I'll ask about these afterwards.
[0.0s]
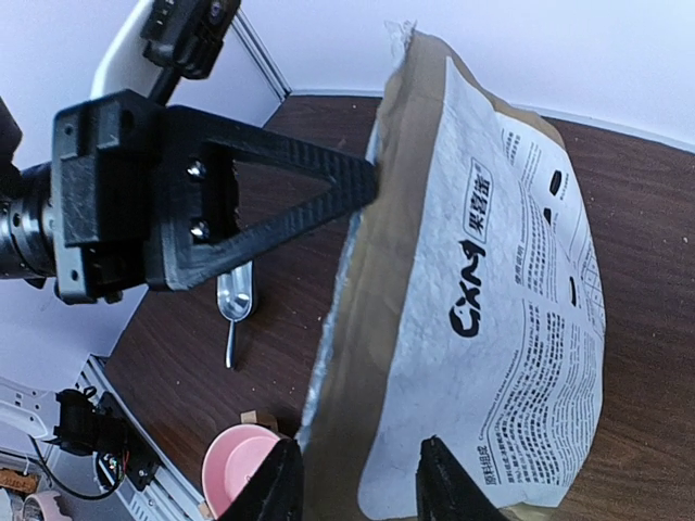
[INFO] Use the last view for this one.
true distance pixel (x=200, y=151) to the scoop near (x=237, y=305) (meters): 0.397
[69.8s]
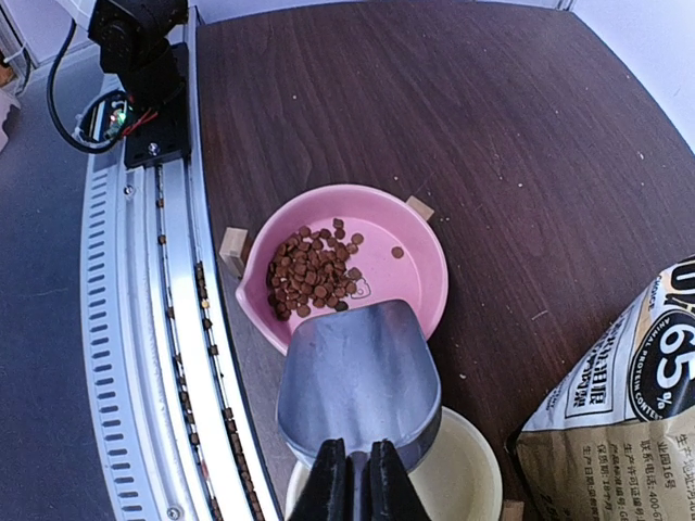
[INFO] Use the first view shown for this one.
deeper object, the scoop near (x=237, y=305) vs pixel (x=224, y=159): scoop near (x=237, y=305)
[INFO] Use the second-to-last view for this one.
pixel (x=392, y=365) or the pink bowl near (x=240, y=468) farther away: pink bowl near (x=240, y=468)
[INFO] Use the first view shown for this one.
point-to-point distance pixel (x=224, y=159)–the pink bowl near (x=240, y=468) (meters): 0.381
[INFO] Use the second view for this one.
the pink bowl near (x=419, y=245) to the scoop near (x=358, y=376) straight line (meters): 0.146
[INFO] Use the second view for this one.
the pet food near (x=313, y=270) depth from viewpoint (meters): 0.248
